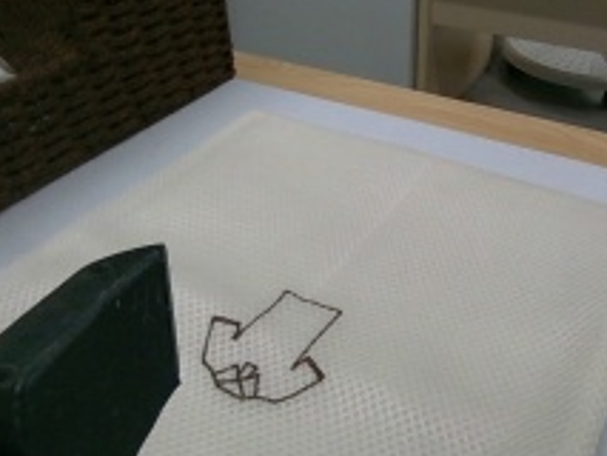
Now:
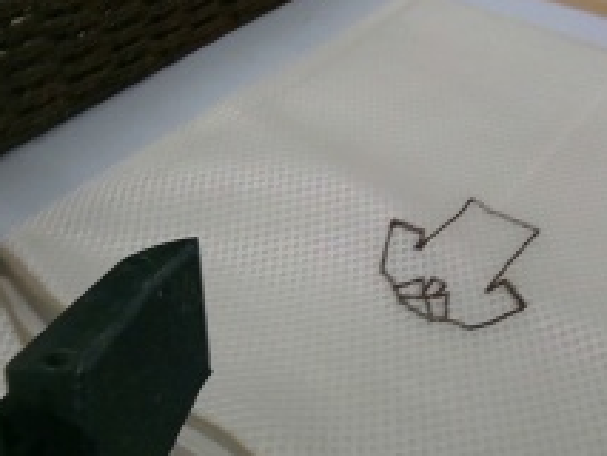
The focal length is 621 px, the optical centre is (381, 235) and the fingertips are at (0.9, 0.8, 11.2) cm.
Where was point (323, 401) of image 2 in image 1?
out of view
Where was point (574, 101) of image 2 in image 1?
[383, 197]
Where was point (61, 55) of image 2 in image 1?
out of view
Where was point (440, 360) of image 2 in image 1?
[247, 433]
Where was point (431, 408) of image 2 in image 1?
out of view
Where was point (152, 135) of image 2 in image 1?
[2, 263]
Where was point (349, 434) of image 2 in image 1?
out of view
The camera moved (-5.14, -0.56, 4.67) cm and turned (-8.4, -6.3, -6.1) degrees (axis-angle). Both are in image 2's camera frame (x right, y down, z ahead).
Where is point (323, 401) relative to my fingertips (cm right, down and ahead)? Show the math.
Same point in image 1: out of view, so can't triangulate
Estimated depth ≈ 19.7 cm
Right of the camera = (x − centre x) × depth ÷ focal length = (323 − 381) × 19.7 ÷ 621 = -1.8 cm
Down from the camera = (y − centre y) × depth ÷ focal length = (401 − 235) × 19.7 ÷ 621 = 5.3 cm
Offset = (right, down, depth) − fingertips = (-1.8, 5.3, 19.7) − (0.9, 0.8, 11.2) = (-2.7, 4.5, 8.5) cm
Between the fingers? no
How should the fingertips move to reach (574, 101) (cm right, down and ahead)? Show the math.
Same point in image 1: (383, 197)
Lens distortion: small
With the camera's turn undone = (383, 197) rotated by (8.4, 6.3, 6.1) degrees = (461, 108)
Disparity in x = 461 − 574 = -113 px
Pixels from centre = 461 − 381 = 80 px
Depth = (focal length × move right − pixels from centre × move ahead) ÷ disparity = (621 × (-5.14) − 80 × 4.67) ÷ (-113) = (-3191.94 − 373.6) ÷ (-113) = -3565.54 ÷ (-113) = 31.6 cm
Right of the camera = (x − centre x) × depth ÷ focal length = (574 − 381) × 31.6 ÷ 621 = 9.8 cm
Down from the camera = (y − centre y) × depth ÷ focal length = (101 − 235) × 31.6 ÷ 621 = -6.8 cm
Offset = (right, down, depth) − fingertips = (9.8, -6.8, 31.6) − (0.9, 0.8, 11.2) = (8.9, -7.6, 20.4) cm
Between the fingers? no
